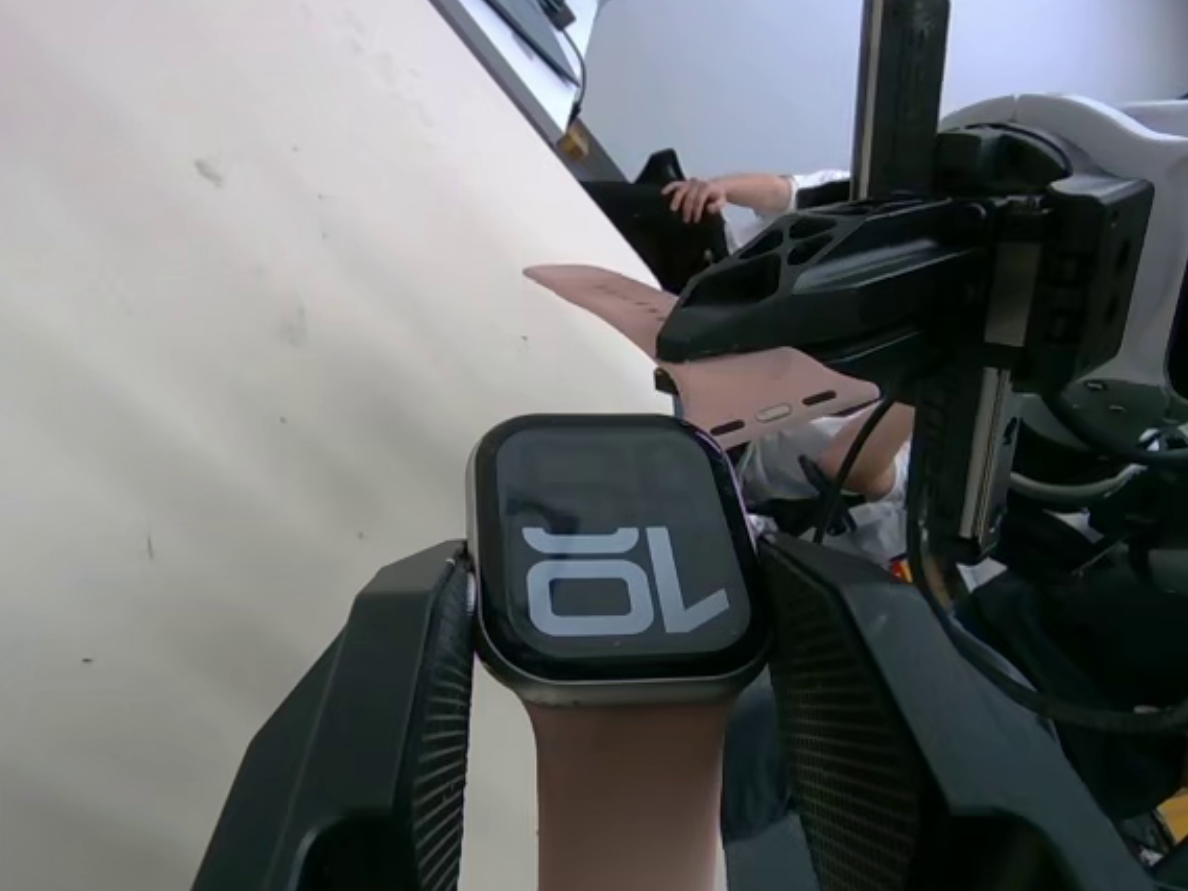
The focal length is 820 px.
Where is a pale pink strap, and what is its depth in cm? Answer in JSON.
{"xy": [627, 775], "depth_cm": 9.1}
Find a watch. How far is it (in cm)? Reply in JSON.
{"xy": [623, 608], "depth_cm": 9.1}
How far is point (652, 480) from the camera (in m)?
0.104
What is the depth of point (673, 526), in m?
0.100
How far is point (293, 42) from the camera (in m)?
0.347
